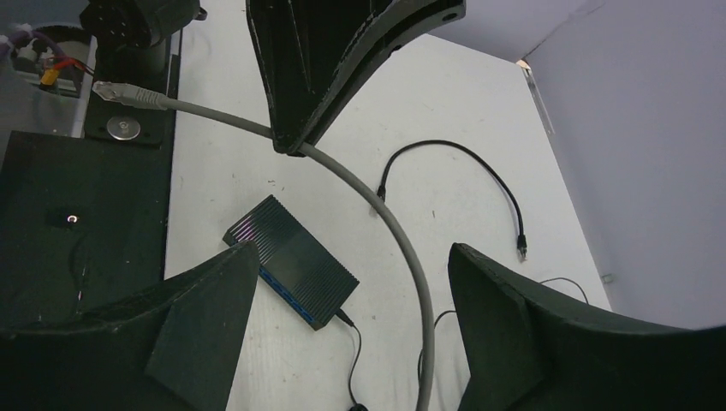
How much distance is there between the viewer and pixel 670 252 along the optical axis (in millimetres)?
601

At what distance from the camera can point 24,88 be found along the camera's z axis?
0.361m

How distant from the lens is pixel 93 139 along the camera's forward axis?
1.215ft

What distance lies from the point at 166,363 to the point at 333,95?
143 millimetres

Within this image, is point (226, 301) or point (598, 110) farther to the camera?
point (598, 110)

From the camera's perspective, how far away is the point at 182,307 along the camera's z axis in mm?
85

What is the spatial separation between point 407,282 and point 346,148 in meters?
0.200

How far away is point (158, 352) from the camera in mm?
75

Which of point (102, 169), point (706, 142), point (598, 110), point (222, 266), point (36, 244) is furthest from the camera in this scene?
point (598, 110)

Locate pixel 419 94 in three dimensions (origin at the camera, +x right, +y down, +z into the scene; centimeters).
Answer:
(10.2, -19.1, 64.1)

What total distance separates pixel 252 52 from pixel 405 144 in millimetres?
257

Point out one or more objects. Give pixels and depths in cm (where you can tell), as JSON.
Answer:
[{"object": "grey cable", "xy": [426, 300]}, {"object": "thin black lead", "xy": [360, 341], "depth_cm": 41.3}, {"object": "clear plug", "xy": [115, 92]}, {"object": "ribbed black switch", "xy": [291, 261], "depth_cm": 38.9}]

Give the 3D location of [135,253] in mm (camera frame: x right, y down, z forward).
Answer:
(-212, 46, 348)

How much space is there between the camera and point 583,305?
8.4 cm

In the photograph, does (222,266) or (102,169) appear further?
(102,169)

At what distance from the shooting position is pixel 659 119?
2.067 ft

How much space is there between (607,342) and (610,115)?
2.663ft

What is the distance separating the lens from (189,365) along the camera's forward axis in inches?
3.48
